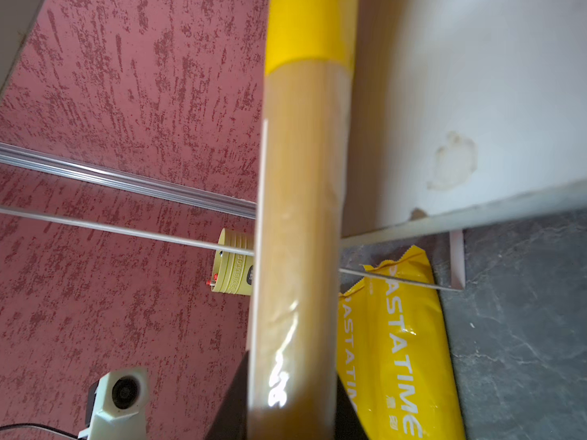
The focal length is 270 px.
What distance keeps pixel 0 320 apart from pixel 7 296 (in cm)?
4.3

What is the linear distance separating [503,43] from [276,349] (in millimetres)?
77

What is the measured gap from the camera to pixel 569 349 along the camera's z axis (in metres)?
0.165

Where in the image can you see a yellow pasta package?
(301, 185)

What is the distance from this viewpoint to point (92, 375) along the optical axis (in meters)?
0.531

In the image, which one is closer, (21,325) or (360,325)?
(360,325)

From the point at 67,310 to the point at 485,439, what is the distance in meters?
0.709

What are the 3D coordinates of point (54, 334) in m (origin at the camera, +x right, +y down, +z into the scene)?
(-0.486, 0.217, 0.530)

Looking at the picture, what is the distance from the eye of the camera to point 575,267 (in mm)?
169

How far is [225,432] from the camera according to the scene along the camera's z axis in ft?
0.208

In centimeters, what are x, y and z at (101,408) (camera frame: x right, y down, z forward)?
(-14.5, 13.3, 20.0)

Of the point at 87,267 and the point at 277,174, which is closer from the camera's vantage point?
the point at 277,174

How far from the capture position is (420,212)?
0.232 ft

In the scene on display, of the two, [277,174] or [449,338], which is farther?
[449,338]

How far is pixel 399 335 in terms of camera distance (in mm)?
241

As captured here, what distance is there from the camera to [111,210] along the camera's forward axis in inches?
26.18

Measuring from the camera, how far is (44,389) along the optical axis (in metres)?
0.495

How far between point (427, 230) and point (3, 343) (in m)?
0.757
